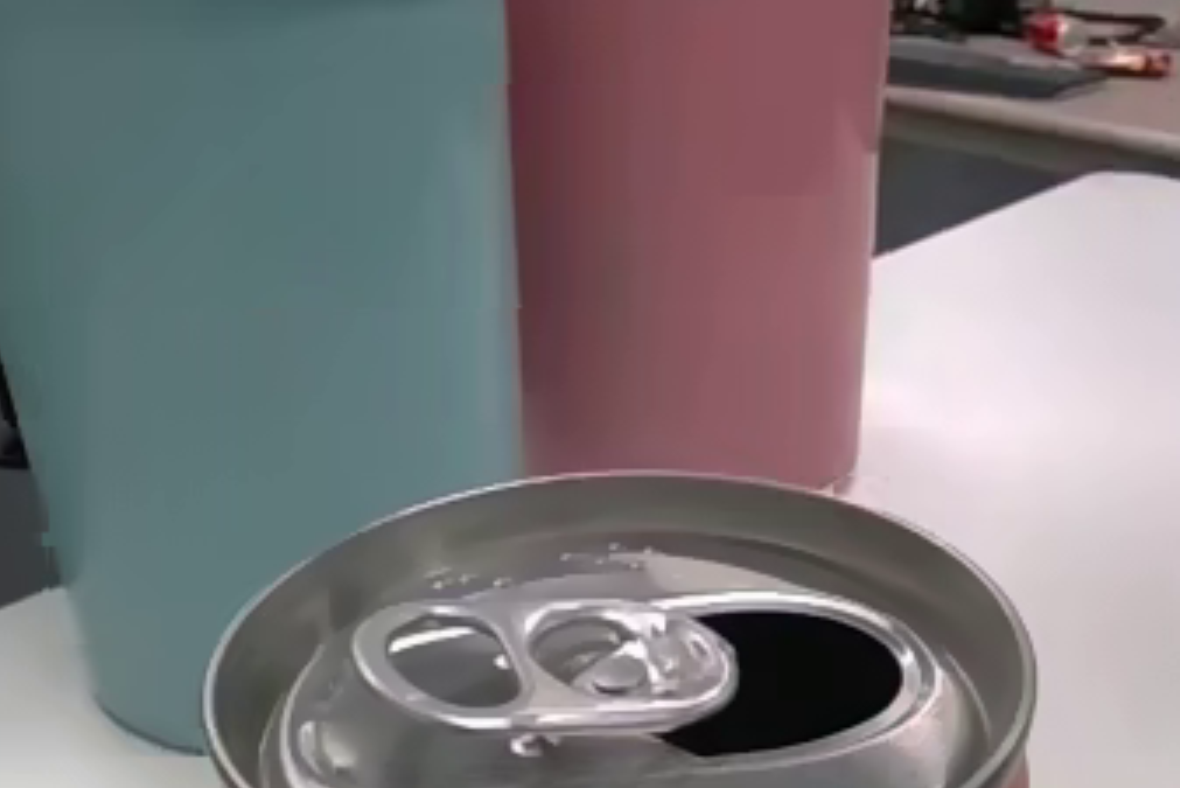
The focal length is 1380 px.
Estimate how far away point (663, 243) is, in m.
0.47
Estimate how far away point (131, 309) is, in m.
0.34
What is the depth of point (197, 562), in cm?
37.9
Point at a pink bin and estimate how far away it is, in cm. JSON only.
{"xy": [698, 124], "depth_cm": 44.9}
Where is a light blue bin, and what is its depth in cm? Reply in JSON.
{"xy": [229, 257], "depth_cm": 33.5}
